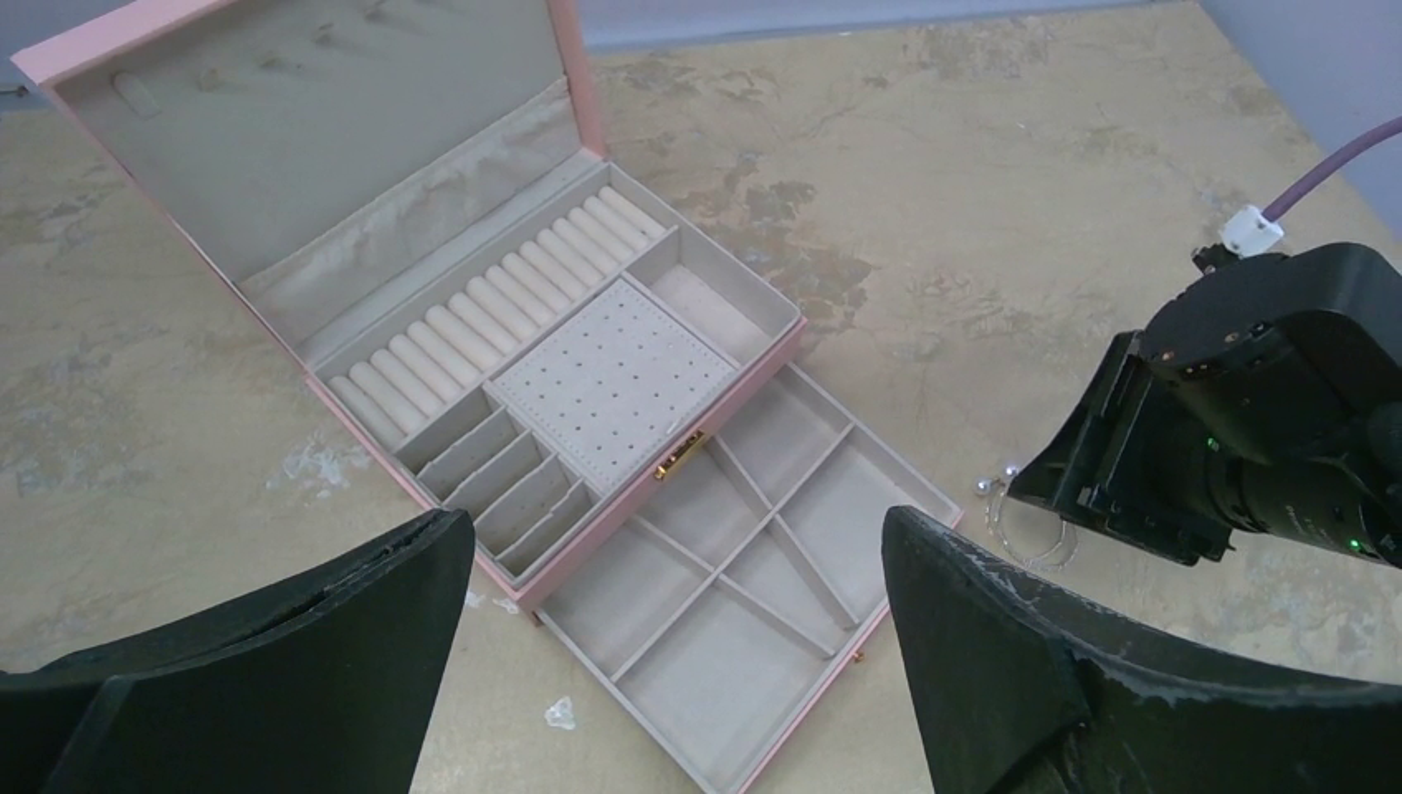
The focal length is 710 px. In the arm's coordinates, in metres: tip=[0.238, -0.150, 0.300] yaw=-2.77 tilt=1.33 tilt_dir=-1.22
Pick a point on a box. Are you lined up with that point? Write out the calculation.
Box: at (543, 346)
Where the gripper would land if lowered straight down: (651, 691)
Error right in the image ~ -0.070 m
Error up in the image ~ 0.174 m
Image right, in the arm's axes = (cos(yaw), sin(yaw)) = (cos(-2.77), sin(-2.77)) = (-0.932, -0.363)
Image up, in the arm's axes = (-sin(yaw), cos(yaw)) = (0.363, -0.932)
Move = error right * image right + error up * image up = -0.070 * (-0.932, -0.363) + 0.174 * (0.363, -0.932) = (0.128, -0.137) m
New position = tip + move = (0.238, -0.150) + (0.128, -0.137) = (0.366, -0.287) m
Length of the move = sqrt(0.128**2 + (-0.137)**2) = 0.187 m
Lined up (within 0.02 m)? 0.187 >= 0.02, so no
